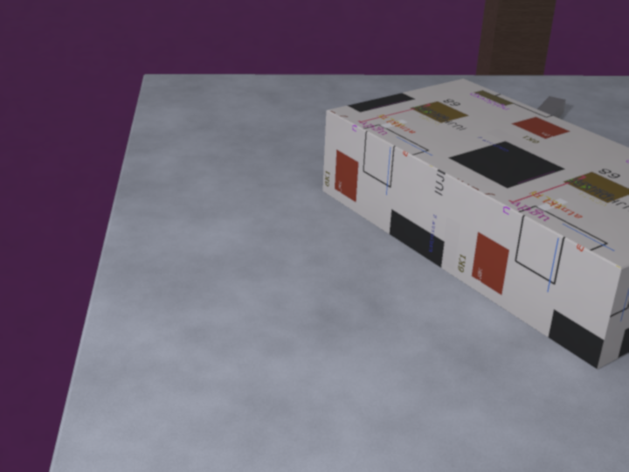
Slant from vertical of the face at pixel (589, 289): 0 degrees
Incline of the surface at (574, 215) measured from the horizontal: 0 degrees
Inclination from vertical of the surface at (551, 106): 89 degrees
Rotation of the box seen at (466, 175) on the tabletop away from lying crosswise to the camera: 54 degrees
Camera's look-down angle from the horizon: 29 degrees
